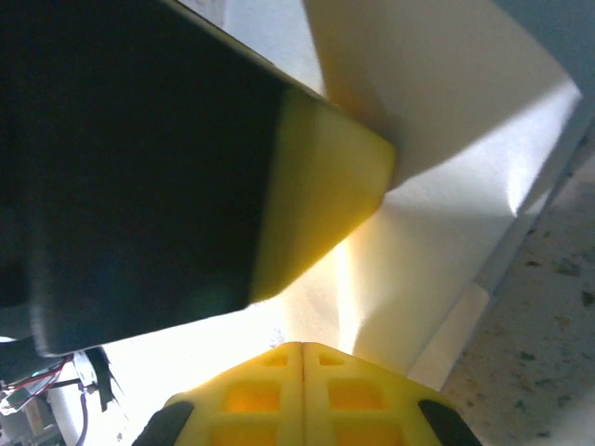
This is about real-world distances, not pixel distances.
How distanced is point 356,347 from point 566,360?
0.050 m

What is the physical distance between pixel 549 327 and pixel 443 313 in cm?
2.0

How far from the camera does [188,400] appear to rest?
0.211ft

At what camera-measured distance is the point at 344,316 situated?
102 millimetres

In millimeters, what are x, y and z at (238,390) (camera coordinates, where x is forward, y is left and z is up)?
(71, 12, -32)

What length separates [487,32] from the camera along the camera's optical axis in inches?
2.43

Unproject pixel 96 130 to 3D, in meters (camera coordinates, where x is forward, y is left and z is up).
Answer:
(0.041, 0.023, 0.011)

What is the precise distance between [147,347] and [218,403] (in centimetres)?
19.3

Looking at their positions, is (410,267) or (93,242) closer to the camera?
(93,242)

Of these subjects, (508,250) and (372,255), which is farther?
(372,255)

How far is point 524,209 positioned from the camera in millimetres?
64

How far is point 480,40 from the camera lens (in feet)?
0.206

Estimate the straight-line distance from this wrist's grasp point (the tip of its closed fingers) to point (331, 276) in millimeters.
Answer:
24

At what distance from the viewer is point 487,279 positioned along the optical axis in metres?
0.072

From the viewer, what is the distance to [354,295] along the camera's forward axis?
98 mm

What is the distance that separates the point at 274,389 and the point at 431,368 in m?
0.039

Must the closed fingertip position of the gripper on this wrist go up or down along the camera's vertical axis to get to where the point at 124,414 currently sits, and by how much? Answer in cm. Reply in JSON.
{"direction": "down", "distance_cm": 13.4}

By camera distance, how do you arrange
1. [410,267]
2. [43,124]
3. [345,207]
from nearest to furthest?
1. [43,124]
2. [345,207]
3. [410,267]

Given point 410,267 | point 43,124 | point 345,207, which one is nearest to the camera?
point 43,124

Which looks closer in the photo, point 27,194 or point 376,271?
point 27,194

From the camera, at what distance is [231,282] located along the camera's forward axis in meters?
0.055

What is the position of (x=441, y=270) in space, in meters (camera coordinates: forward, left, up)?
(0.078, -0.031, -0.010)

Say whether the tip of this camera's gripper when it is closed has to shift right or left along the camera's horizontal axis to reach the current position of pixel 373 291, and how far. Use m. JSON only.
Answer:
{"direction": "right", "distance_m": 0.018}

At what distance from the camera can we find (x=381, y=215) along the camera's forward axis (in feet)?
0.281

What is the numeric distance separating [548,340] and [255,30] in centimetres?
10.1

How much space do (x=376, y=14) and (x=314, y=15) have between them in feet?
0.057

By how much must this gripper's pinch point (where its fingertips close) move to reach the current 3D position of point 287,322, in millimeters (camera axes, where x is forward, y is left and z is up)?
(28, 5, 3)
